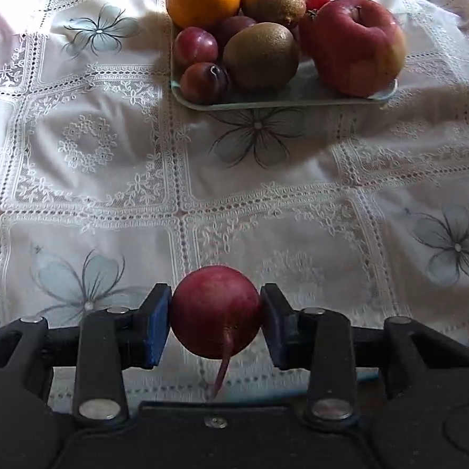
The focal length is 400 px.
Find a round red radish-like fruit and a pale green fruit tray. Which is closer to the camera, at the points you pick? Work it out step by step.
Round red radish-like fruit: at (214, 314), depth ≈ 12.9 cm
Pale green fruit tray: at (299, 101), depth ≈ 29.5 cm
Compare the depths: 12.9 < 29.5
Closer to the camera: round red radish-like fruit
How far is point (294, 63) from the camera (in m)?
0.293
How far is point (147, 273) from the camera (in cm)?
26.2
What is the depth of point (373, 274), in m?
0.251
